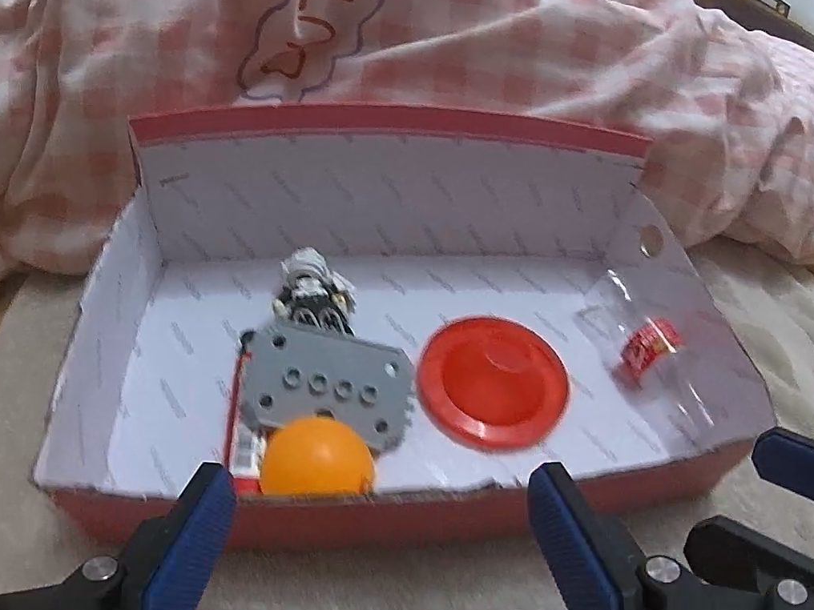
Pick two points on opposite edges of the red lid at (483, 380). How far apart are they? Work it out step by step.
Real size ≈ 6.9 cm
Opposite edges: (424, 351), (560, 419)
Apparent size = √((560 - 424)² + (419 - 351)²) = 152 px
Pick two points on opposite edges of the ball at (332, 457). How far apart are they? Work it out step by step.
Real size ≈ 3.7 cm
Opposite edges: (262, 457), (373, 457)
Apparent size = 373 - 262 = 111 px
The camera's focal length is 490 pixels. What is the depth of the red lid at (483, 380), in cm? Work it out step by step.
Distance = focal length · real size / apparent size = 490 · 6.9 / 152 = 22.2 cm
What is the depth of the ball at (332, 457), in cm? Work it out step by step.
Distance = focal length · real size / apparent size = 490 · 3.7 / 111 = 16.3 cm
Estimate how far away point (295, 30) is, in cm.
22.3
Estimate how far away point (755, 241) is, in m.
0.330
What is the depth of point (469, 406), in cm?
20.7
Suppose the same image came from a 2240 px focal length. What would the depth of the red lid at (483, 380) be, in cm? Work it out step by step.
Distance = focal length · real size / apparent size = 2240 · 6.9 / 152 = 101.7 cm
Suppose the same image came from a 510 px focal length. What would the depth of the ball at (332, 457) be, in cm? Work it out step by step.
Distance = focal length · real size / apparent size = 510 · 3.7 / 111 = 17.0 cm
